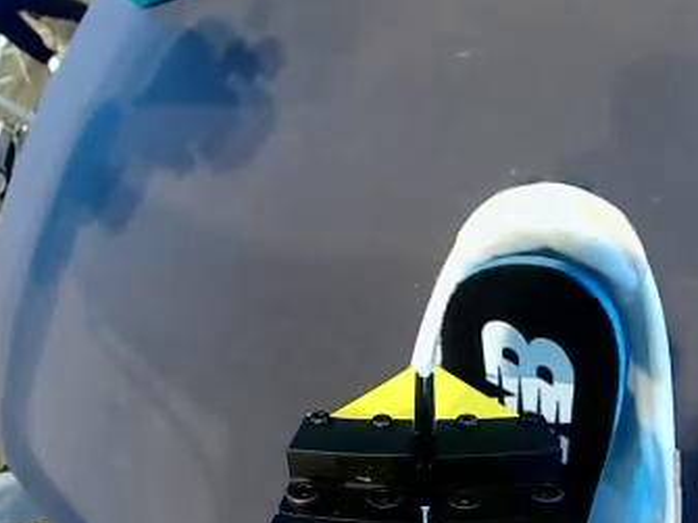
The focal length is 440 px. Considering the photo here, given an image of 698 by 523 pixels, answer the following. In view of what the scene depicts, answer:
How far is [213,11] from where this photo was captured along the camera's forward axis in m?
0.376

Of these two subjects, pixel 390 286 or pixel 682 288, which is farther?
pixel 390 286

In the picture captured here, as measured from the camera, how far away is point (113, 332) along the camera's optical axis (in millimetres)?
342

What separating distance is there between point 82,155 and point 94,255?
0.456ft

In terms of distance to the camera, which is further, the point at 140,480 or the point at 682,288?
the point at 140,480

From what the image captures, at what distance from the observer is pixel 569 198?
0.310 ft

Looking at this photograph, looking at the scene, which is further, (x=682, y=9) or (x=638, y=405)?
(x=682, y=9)

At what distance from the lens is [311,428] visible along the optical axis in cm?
8.8

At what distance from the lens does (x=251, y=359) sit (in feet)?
0.893

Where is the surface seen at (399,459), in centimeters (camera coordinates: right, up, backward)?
(0.8, -3.7, -7.6)

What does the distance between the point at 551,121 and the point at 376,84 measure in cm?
11.7

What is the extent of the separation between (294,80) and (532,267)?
25.7 centimetres

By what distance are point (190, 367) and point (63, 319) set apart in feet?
0.682

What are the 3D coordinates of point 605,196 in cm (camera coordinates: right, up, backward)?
(13.2, 3.2, -19.8)

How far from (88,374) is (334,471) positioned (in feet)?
1.221

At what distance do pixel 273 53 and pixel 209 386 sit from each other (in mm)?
254

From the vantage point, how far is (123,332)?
33.4cm

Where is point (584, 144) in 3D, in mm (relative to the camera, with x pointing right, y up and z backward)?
(126, 62, -207)

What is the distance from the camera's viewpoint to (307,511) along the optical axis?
2.81 inches

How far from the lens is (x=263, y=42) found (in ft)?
1.081

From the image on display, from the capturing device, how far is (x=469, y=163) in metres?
0.234

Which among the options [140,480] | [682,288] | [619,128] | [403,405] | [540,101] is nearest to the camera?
[403,405]

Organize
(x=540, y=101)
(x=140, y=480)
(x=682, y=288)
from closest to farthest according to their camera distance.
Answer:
(x=682, y=288) → (x=540, y=101) → (x=140, y=480)
